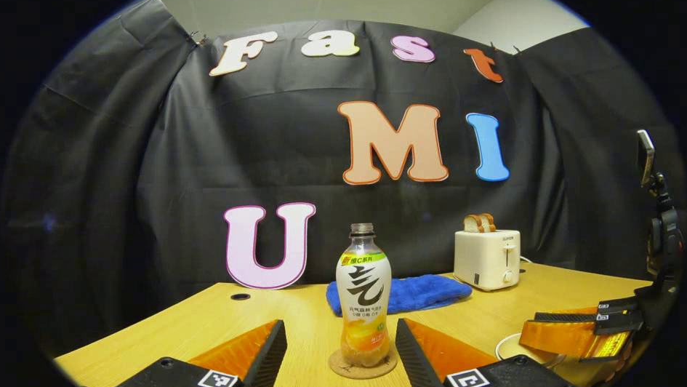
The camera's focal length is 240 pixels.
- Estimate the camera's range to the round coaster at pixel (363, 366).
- 20.9 cm
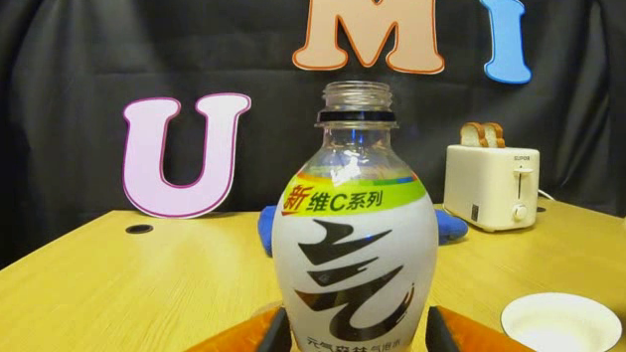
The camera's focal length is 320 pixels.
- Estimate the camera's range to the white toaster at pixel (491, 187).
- 45.6 cm
